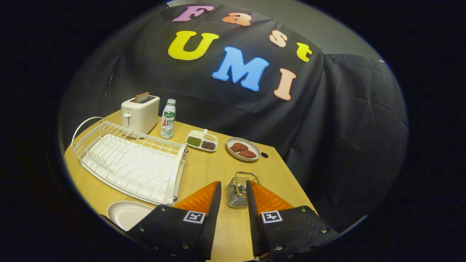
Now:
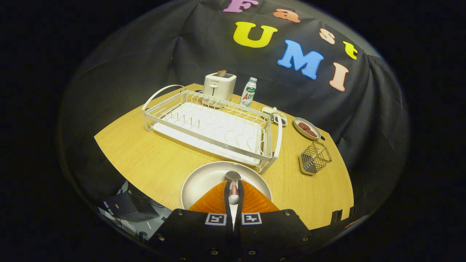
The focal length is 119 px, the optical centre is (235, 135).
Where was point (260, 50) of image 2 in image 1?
[195, 63]
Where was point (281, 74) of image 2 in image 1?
[216, 88]
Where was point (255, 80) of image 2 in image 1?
[173, 102]
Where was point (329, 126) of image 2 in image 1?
[274, 139]
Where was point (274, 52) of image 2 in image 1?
[210, 64]
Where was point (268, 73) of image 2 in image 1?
[200, 89]
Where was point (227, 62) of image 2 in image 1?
[158, 79]
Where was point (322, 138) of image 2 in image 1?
[265, 155]
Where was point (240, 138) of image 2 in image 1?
[150, 177]
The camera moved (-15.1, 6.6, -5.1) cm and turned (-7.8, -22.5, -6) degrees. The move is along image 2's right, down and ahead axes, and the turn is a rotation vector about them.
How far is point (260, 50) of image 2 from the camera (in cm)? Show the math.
Same point in image 1: (195, 63)
Lens distortion: too large to triangulate
Depth by eye ≈ 63.2 cm
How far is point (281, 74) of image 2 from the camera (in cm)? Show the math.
Same point in image 1: (216, 88)
Lens distortion: too large to triangulate
Depth by eye ≈ 70.9 cm
